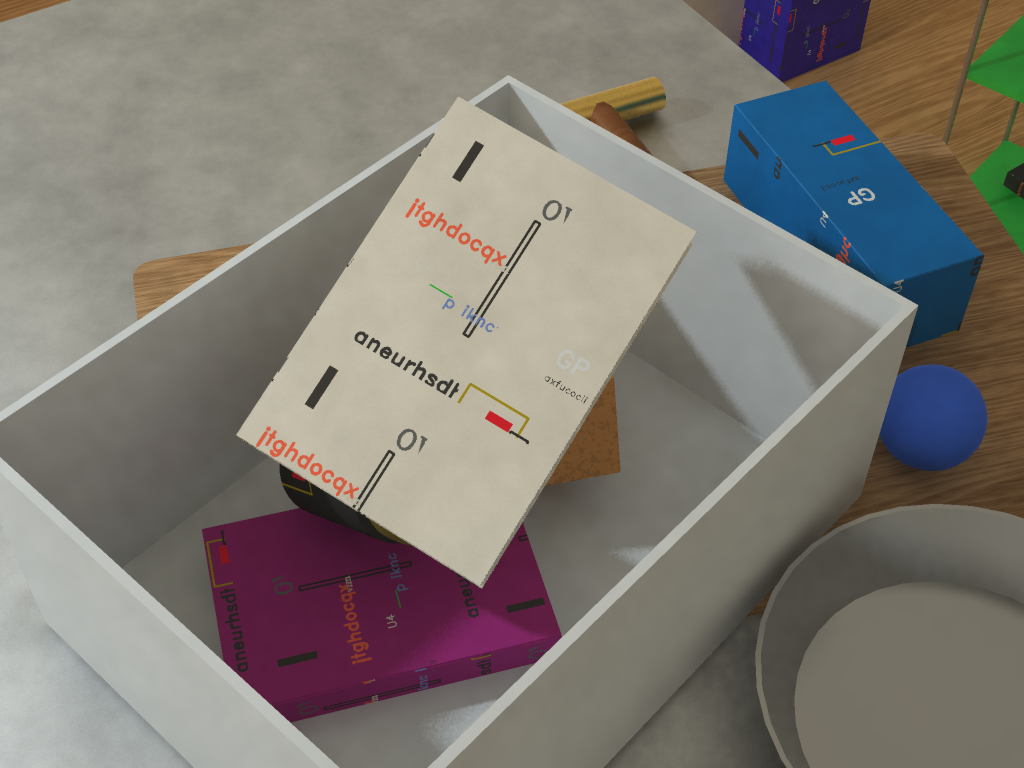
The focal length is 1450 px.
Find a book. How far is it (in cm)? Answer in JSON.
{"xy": [364, 613], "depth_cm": 81.9}
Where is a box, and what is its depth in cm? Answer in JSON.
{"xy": [851, 201], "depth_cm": 98.0}
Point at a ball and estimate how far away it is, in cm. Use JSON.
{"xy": [934, 418], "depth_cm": 87.2}
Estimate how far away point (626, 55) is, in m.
1.214
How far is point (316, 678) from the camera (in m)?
0.791
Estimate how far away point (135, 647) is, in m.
0.715
